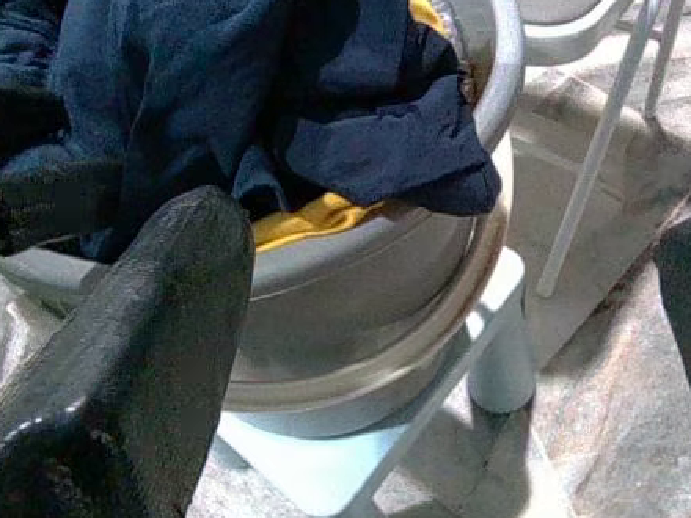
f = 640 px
Question: What is the direct line distance between pixel (178,426) and pixel (203,40)? Measure in cm. A rough figure will do.
Answer: approximately 19 centimeters

Question: Guess how far pixel (178,426) is from the lens. Measure in cm. A rough figure will do.
Answer: approximately 8 centimeters

Question: Out of pixel (467,262) and pixel (203,40), which is closer in?
Answer: pixel (203,40)

Question: Please tell me the depth of pixel (405,131) as seen from the camera. Measure in cm. A rough figure will do.
Answer: approximately 24 centimeters

Question: Which is the far one, pixel (223,195) or pixel (690,143)?
Answer: pixel (690,143)

